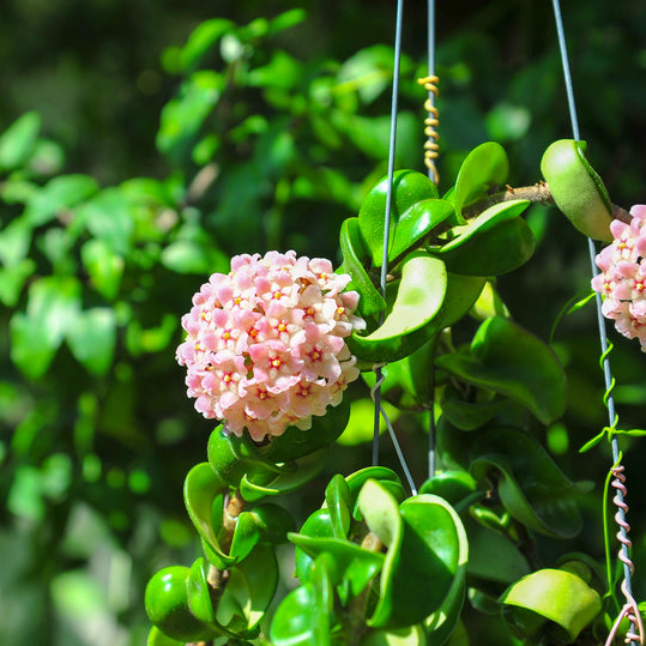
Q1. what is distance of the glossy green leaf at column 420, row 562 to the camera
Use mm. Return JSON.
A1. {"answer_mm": 424}

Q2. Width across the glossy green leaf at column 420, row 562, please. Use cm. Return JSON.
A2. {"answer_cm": 4}

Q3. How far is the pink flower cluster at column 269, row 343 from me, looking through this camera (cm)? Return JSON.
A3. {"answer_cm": 43}

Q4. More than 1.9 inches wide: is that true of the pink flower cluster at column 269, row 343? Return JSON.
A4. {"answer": true}

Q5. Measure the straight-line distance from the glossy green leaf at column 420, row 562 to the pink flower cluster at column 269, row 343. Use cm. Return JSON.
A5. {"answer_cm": 9}

